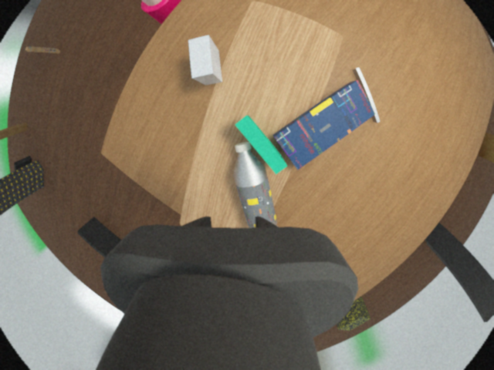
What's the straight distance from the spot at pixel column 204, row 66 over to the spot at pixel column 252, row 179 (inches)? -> 8.7 in.
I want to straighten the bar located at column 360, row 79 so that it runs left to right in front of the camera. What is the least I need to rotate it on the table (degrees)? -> 60°.
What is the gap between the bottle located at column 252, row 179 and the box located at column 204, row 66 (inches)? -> 5.4 in.
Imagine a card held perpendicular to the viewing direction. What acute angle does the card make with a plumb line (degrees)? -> 67°.
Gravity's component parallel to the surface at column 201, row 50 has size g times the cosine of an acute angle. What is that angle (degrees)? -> 90°.
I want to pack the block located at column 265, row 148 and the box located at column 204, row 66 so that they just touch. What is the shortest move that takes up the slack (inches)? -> 3.6 in.
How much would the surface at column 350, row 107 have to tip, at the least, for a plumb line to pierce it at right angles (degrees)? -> 0°.
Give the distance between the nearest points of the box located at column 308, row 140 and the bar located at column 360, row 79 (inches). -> 0.4 in.
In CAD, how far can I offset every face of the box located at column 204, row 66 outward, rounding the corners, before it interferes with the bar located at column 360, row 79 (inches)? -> 11.5 in.
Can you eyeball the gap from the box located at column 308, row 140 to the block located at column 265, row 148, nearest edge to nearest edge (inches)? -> 0.4 in.
